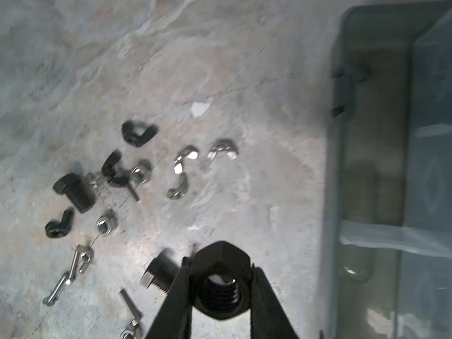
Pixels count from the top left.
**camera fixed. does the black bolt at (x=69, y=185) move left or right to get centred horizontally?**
Right.

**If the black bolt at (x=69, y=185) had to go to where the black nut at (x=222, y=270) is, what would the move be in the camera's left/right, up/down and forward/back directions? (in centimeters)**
Right: 15.4cm, down: 0.7cm, back: 15.5cm.

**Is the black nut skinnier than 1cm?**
No.

